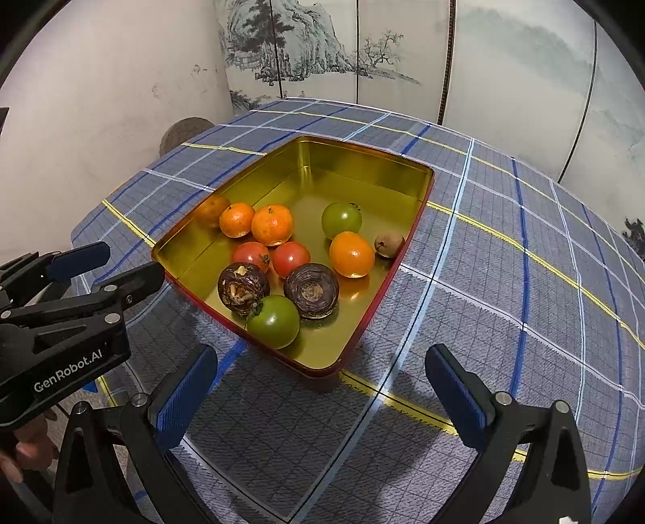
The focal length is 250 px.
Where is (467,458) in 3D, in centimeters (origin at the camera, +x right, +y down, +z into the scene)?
(10.2, 12.7, 11.1)

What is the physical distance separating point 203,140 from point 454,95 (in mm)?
785

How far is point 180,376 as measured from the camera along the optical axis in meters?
0.073

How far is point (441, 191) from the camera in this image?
0.283 meters

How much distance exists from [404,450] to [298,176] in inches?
12.21

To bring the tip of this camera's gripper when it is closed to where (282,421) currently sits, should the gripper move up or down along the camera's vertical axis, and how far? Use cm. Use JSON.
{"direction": "down", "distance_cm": 6.1}

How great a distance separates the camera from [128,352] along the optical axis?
0.074 metres

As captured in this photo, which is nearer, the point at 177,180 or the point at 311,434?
the point at 311,434

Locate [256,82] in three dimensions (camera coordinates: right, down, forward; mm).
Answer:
(-394, -1197, 1176)

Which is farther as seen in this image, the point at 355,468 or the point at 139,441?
the point at 355,468

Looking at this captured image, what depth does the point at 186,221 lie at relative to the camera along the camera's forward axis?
0.195m

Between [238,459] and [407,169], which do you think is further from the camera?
[407,169]

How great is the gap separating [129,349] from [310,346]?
0.122 metres

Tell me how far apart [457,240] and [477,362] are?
0.426 ft

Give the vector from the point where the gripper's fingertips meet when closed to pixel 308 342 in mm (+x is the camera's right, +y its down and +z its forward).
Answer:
(-9, 13, 45)

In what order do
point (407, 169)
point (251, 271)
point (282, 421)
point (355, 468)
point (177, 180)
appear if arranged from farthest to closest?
point (177, 180) → point (407, 169) → point (251, 271) → point (282, 421) → point (355, 468)

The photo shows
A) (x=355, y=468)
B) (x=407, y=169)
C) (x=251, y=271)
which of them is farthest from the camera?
(x=407, y=169)

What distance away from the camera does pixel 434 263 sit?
214mm

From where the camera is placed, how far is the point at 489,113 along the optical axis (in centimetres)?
54.8

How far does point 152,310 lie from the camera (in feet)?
0.638

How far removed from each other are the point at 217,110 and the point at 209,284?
5.890ft

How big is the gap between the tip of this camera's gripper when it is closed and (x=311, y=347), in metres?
0.046

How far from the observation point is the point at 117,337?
6.9 centimetres

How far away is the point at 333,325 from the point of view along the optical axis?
0.181m

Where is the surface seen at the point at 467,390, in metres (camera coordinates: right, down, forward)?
(0.052, 0.041, 0.068)

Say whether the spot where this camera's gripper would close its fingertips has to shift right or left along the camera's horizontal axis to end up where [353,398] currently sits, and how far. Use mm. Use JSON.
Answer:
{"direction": "right", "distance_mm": 22}

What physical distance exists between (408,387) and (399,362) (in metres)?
0.020
